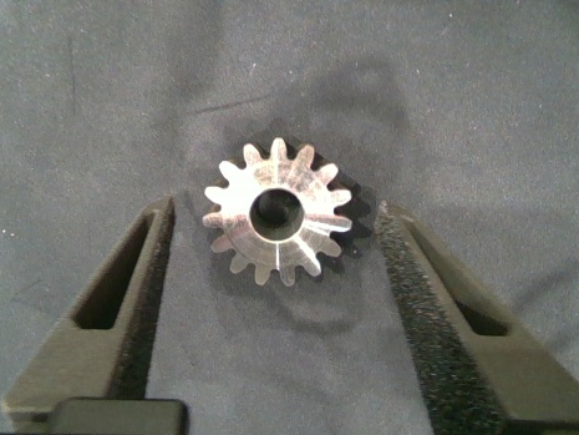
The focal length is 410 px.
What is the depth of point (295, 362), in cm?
15.1
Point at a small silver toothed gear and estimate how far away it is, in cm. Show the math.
Position in the image: (282, 244)
Endpoints: (277, 138), (277, 269)
Size in pixels = 269 − 138 = 131 px
Physical size ≈ 3.6 cm
Distance from the camera = focal length × physical size ÷ size in pixels = 410 × 3.6 ÷ 131 = 11.3 cm
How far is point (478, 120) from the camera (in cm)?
12.8
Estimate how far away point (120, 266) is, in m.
0.095
